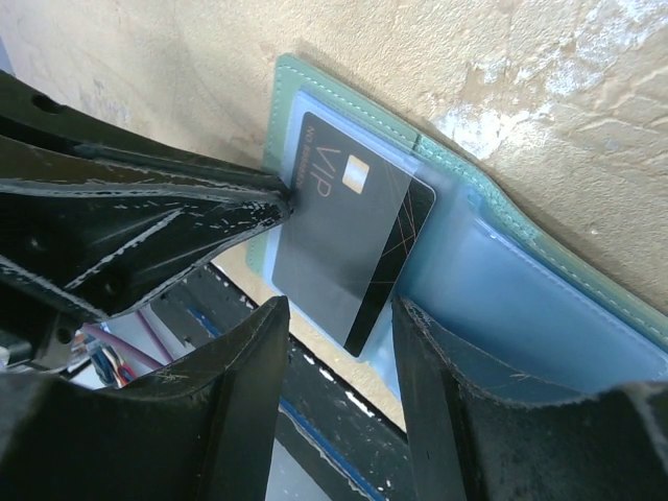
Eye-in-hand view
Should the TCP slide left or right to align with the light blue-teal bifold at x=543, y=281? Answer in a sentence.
Measured against the claw, the light blue-teal bifold at x=543, y=281 lies right.

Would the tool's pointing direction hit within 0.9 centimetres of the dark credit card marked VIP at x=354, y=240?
No

